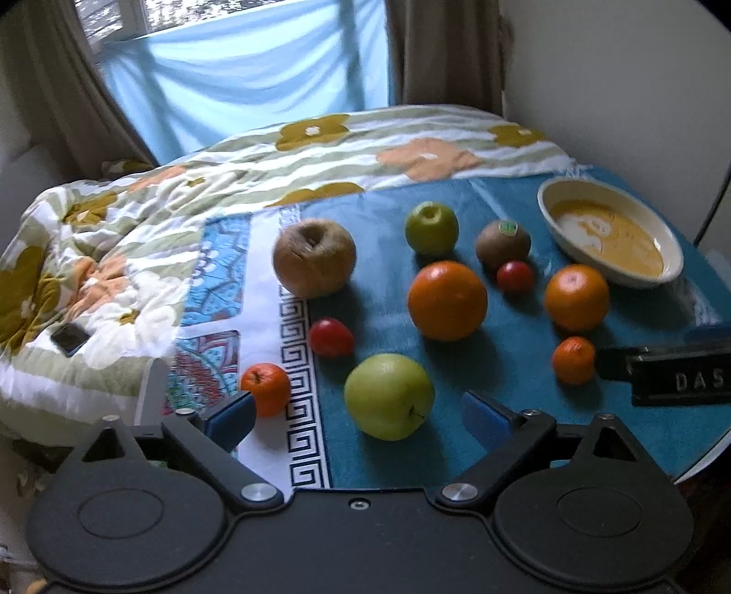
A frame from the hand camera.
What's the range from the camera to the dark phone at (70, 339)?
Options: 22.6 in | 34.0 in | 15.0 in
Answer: 22.6 in
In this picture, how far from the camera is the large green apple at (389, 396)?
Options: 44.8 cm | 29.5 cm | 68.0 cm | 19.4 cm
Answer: 19.4 cm
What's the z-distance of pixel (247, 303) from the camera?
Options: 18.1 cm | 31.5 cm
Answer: 31.5 cm
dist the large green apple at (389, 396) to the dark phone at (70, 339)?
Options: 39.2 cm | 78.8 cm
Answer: 78.8 cm
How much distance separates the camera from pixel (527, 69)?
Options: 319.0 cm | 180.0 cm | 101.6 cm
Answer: 101.6 cm
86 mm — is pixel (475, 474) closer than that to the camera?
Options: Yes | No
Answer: Yes
